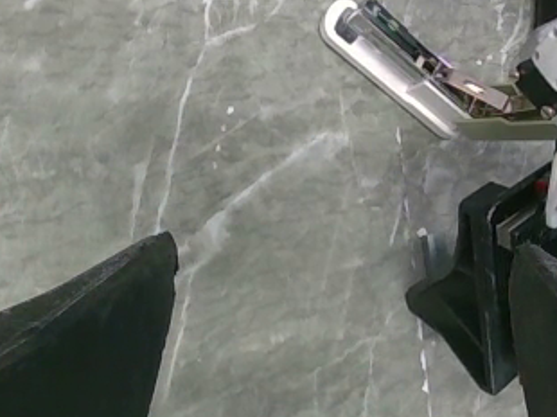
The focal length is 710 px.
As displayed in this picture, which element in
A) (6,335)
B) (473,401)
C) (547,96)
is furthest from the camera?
(473,401)

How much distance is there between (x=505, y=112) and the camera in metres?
0.371

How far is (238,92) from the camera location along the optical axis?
1.184 feet

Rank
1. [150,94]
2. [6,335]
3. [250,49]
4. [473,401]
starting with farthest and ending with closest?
[473,401]
[250,49]
[150,94]
[6,335]

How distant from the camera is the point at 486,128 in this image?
0.379 metres

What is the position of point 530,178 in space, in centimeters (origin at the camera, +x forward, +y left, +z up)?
(27.9, -10.4, 1.2)

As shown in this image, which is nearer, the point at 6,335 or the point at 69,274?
the point at 6,335

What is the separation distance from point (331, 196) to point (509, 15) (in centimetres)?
19.2

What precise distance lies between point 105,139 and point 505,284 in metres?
0.189

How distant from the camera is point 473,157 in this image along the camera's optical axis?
1.372 feet

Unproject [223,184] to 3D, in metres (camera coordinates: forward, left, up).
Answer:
(0.351, 0.026, 0.012)

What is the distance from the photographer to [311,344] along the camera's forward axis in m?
0.357

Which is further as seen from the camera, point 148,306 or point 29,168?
point 29,168

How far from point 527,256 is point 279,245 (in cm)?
23.0

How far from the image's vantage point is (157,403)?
32.3cm

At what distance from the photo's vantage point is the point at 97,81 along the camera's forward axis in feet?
1.092

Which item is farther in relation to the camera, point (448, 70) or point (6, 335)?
point (448, 70)

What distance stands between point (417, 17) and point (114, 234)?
0.222 metres

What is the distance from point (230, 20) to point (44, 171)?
0.395 feet

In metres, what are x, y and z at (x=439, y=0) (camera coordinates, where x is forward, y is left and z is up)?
(0.426, -0.100, 0.130)

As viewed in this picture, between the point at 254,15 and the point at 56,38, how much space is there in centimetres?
10.0

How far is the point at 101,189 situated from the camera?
0.327m

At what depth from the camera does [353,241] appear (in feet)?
1.233
